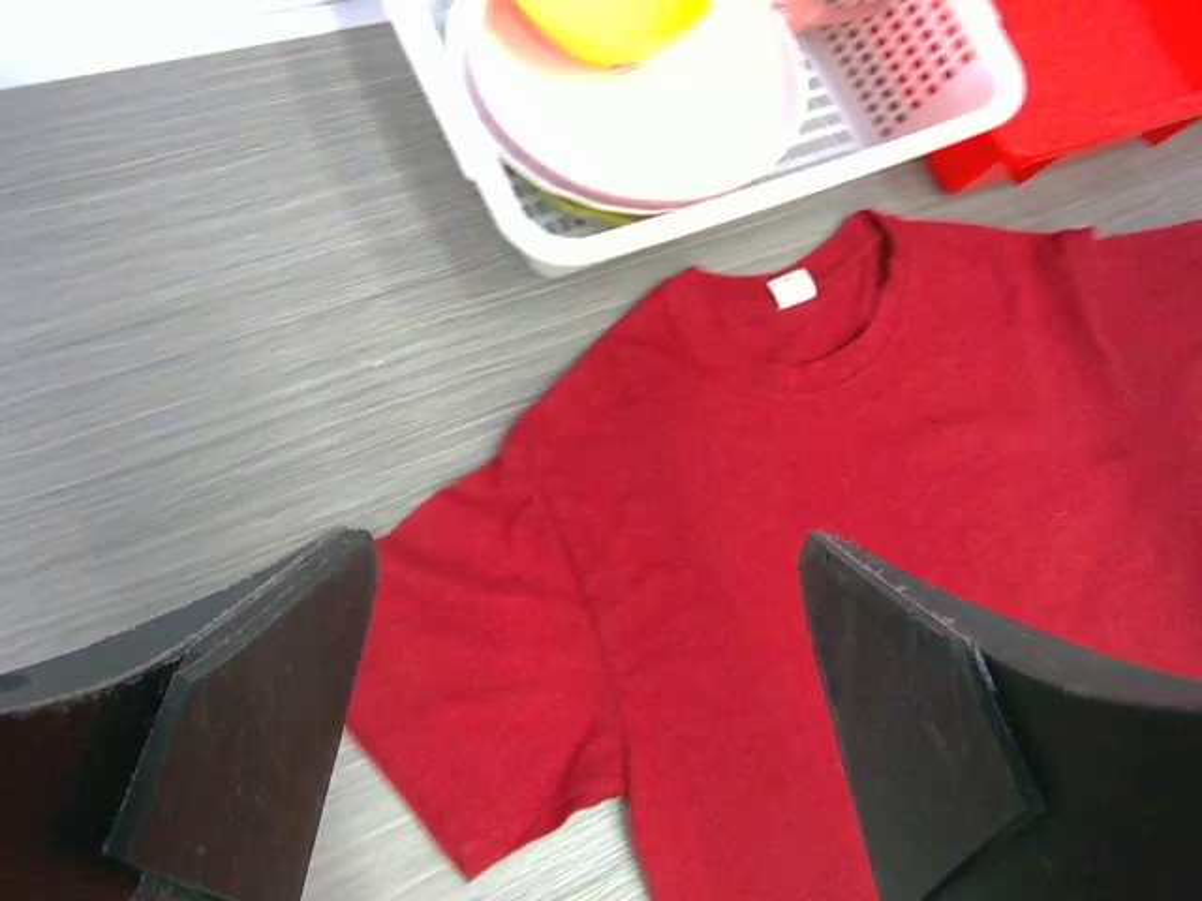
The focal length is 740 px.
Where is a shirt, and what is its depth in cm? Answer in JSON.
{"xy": [979, 404], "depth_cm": 50.9}
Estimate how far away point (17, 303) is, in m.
0.40
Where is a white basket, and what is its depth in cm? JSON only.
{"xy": [911, 79], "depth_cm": 49.5}
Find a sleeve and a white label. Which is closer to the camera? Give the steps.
Sleeve: at (481, 704), depth ≈ 39.7 cm
White label: at (791, 290), depth ≈ 49.5 cm
Depths: 39.7 < 49.5
Answer: sleeve
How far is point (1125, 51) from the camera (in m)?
0.58
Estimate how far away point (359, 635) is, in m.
0.14
